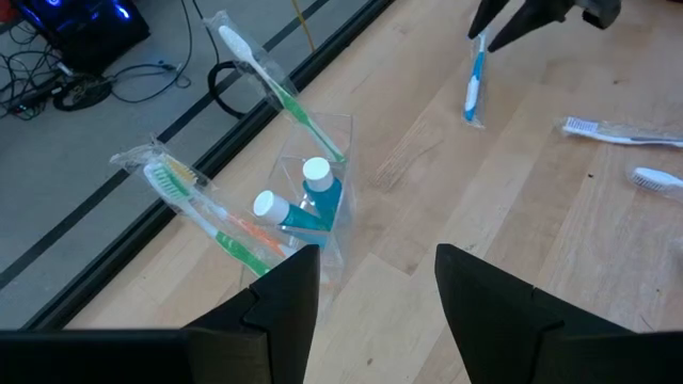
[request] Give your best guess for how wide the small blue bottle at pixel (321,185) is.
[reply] 28 millimeters
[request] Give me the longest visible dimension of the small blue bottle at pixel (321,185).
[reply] 49 millimeters
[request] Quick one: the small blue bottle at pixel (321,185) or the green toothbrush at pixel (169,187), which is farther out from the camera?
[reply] the small blue bottle
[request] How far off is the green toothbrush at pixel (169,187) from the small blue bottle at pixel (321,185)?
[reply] 120 millimeters
